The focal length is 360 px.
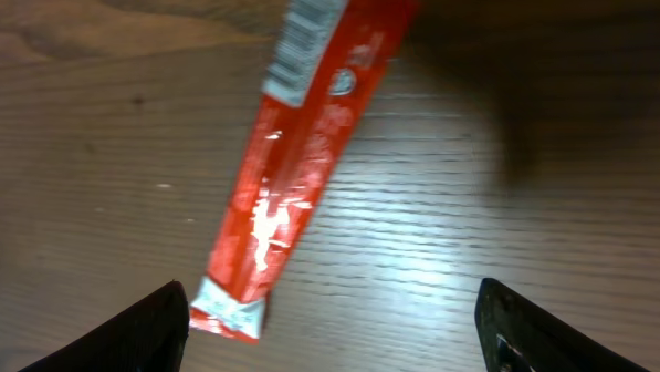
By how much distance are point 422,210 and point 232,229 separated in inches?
2.69

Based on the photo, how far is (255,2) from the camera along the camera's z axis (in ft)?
0.35

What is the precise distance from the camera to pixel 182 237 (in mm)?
159

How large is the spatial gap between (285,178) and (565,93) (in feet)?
0.28

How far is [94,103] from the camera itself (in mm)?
142

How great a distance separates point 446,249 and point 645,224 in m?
0.06

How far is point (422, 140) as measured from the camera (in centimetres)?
11.1

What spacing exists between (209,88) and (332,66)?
4.9cm

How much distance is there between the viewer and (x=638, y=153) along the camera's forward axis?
0.10 m

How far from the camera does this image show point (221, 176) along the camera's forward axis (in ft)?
0.46

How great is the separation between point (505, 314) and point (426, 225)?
45mm

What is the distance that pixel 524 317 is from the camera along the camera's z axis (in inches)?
2.91

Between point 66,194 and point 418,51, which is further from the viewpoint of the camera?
point 66,194

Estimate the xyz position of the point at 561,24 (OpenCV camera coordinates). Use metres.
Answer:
(0.058, -0.040, 0.089)

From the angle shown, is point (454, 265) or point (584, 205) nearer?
point (584, 205)

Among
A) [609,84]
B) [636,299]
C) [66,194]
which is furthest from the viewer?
[66,194]

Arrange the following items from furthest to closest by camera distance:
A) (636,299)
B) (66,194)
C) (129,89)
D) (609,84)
(66,194) > (129,89) > (636,299) > (609,84)

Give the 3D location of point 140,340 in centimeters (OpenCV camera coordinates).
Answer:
(-3.8, 3.1, 7.2)

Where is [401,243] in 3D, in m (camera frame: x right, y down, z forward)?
(0.026, 0.020, 0.128)

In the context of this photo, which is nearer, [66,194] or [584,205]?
[584,205]

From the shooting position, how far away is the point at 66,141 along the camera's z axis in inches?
6.11

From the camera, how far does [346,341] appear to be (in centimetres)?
15.6

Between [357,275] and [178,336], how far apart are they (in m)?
0.07
